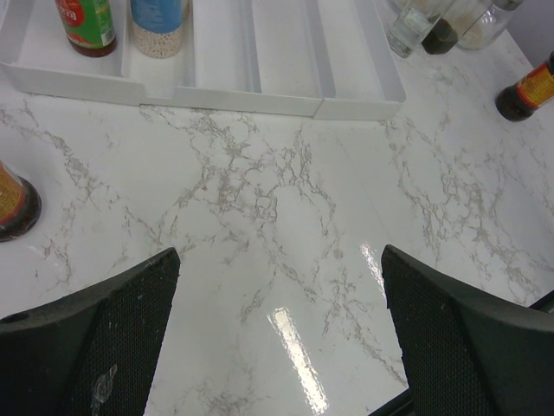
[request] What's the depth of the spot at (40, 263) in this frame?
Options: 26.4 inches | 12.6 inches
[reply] 12.6 inches
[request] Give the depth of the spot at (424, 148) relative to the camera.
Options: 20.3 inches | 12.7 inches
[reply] 20.3 inches
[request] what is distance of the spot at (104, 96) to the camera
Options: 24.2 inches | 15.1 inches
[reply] 15.1 inches
